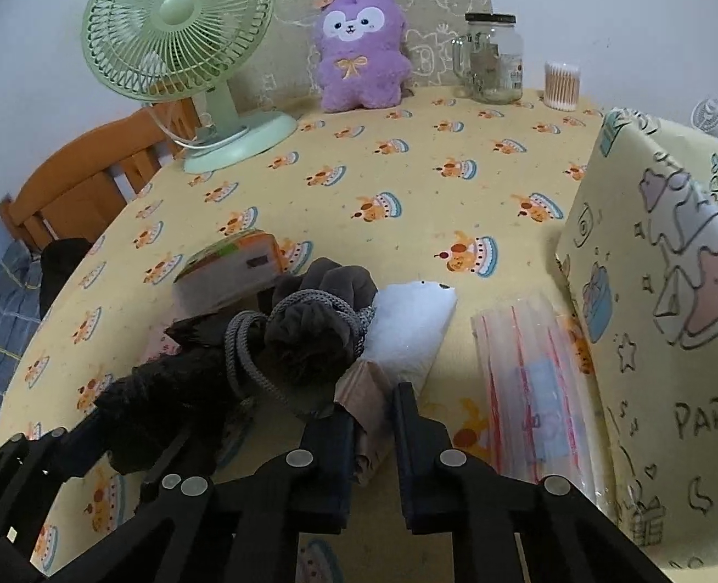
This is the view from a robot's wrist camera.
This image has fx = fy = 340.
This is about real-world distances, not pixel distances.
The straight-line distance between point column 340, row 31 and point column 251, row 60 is 19.5 cm.
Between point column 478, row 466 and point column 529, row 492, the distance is 1.5 cm.
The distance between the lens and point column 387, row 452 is 11.4 cm.
